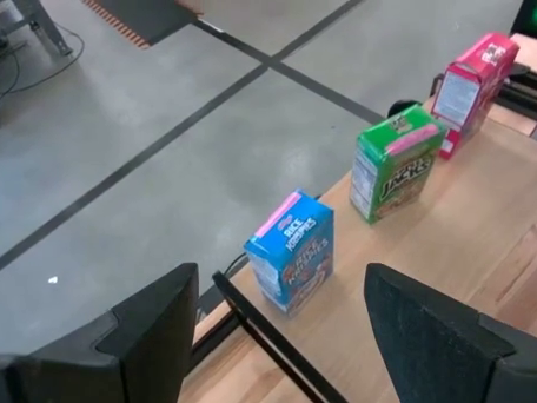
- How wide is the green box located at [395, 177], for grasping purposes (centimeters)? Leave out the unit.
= 11.1
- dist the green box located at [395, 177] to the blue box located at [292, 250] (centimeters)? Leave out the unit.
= 15.0
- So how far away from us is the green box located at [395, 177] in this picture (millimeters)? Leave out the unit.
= 384
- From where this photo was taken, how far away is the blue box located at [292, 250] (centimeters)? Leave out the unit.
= 31.0
